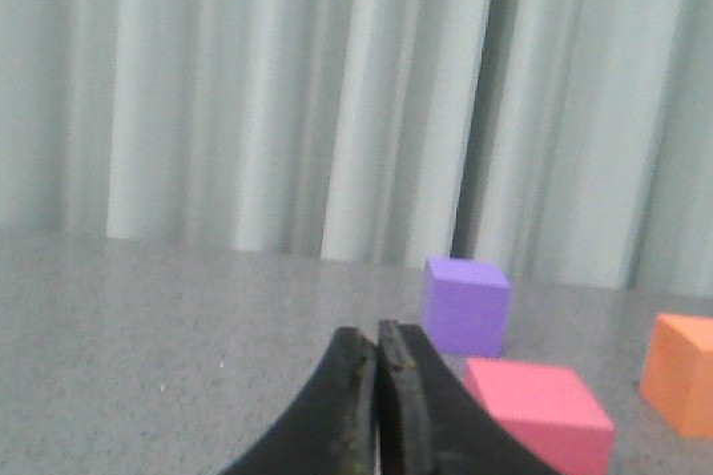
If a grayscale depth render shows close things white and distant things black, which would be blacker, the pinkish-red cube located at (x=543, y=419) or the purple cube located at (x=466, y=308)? the purple cube
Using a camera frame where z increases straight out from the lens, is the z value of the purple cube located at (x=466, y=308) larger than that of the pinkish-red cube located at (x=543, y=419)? yes
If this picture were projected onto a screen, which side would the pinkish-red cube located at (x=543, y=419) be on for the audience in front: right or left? right
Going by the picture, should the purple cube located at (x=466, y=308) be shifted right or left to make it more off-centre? right
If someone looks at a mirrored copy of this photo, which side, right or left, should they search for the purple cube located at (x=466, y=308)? left
